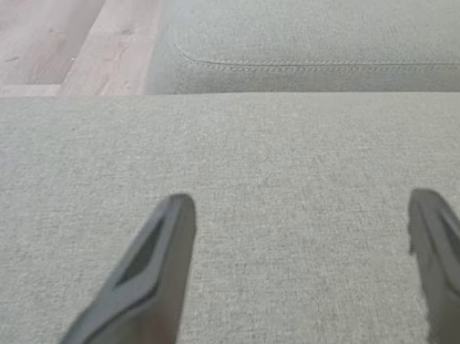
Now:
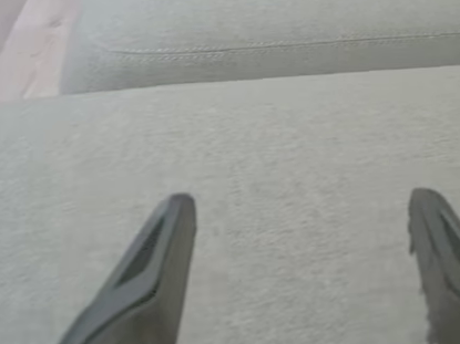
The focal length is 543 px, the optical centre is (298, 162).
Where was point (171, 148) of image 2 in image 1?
[262, 142]
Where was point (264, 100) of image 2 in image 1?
[337, 109]
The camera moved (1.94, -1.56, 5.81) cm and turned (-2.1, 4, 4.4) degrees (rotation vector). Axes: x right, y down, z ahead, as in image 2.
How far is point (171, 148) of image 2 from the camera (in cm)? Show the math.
Match in image 1: (262, 142)
Lens distortion: small
With the camera's turn undone = (262, 142) rotated by (2.1, -4, -4.4) degrees = (221, 126)
Shift in x = 221 - 171 = 50 px
Pixels from centre = 221 - 298 = -77 px
Depth = (focal length · move right - pixels from centre · move ahead) / shift = (543 · 1.94 - (-77) · 5.81) / 50 = (1053.42 - (-447.37)) / 50 = 1500.79 / 50 = 30.0 cm
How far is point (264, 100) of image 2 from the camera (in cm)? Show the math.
Match in image 1: (337, 109)
Lens distortion: small
With the camera's turn undone = (337, 109) rotated by (2.1, -4, -4.4) degrees = (294, 88)
Shift in x = 294 - 264 = 30 px
Pixels from centre = 294 - 298 = -4 px
Depth = (focal length · move right - pixels from centre · move ahead) / shift = (543 · 1.94 - (-4) · 5.81) / 30 = (1053.42 - (-23.24)) / 30 = 1076.66 / 30 = 35.9 cm
